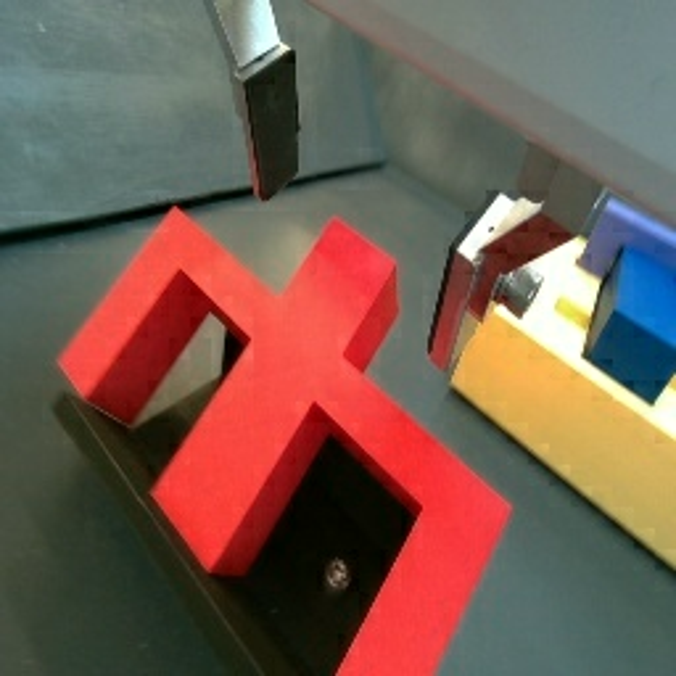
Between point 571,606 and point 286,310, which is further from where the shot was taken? point 571,606
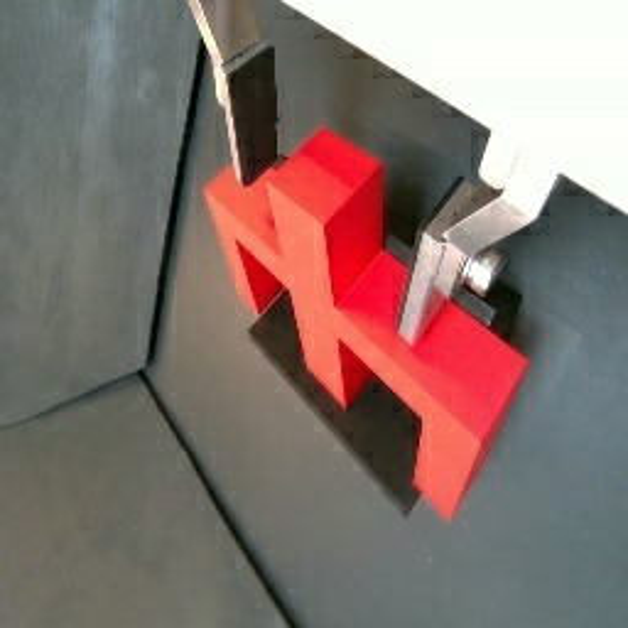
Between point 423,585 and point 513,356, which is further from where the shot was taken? point 423,585
